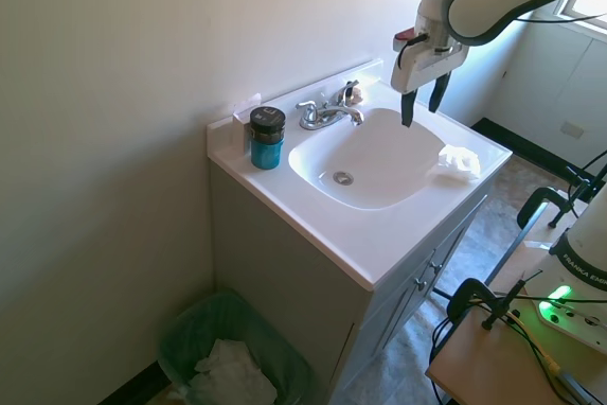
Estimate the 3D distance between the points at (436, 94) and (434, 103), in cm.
2.1
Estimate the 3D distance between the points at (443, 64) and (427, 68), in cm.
5.0
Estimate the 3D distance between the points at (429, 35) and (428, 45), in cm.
1.7
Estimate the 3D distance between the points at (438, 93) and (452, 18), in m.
0.277
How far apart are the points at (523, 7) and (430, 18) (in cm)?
18.2
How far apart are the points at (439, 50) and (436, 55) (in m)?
0.019
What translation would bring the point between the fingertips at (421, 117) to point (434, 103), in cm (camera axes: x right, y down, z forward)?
3.1, -3.0, 0.5
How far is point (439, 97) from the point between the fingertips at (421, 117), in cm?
5.5
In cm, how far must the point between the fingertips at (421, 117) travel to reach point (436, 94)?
5.6
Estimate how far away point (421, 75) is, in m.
0.769
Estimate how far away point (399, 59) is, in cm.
72.8
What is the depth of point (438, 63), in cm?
78.5
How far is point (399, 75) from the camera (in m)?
0.749
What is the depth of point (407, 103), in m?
0.820
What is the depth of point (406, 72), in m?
0.737
